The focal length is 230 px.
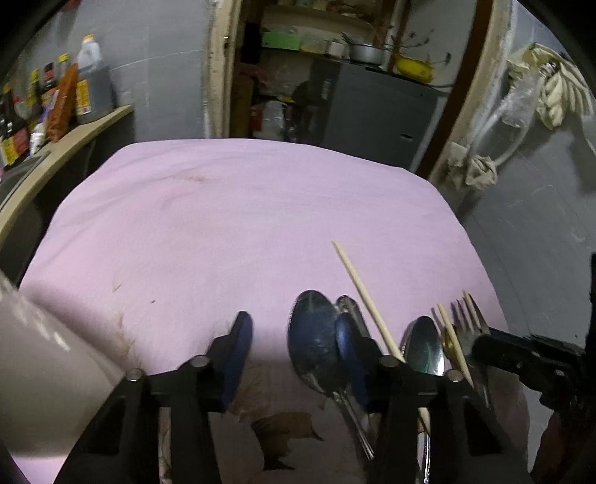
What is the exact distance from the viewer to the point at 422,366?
0.109m

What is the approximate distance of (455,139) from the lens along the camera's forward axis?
20.10 inches

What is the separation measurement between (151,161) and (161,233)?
0.114 meters

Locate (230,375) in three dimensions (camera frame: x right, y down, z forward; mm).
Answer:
(-25, 46, 81)

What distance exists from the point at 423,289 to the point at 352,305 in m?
0.070

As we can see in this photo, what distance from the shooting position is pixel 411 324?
12.8 cm

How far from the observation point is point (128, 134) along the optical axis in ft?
1.430

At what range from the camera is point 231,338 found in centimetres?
9.4

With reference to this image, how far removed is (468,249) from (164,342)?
294 millimetres

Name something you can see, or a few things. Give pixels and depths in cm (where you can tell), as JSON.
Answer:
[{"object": "pink-covered desk", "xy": [238, 209], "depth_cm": 16.8}, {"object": "smaller steel spoon", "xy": [425, 346], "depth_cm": 11.7}, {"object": "white holder", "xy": [45, 376]}, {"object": "long chopstick", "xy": [367, 302], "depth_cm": 14.0}, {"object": "large steel spoon", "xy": [311, 335], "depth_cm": 11.2}]

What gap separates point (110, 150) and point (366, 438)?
2.610 ft

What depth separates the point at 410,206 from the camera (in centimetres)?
22.5

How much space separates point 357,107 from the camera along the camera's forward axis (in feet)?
2.414

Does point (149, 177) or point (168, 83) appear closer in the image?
point (149, 177)

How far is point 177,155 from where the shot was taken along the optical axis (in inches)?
7.76

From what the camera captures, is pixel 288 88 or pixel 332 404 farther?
pixel 288 88

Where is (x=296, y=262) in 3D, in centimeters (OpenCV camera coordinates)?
(0.1, 0.2, 15.1)

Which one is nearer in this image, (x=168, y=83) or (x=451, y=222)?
(x=451, y=222)
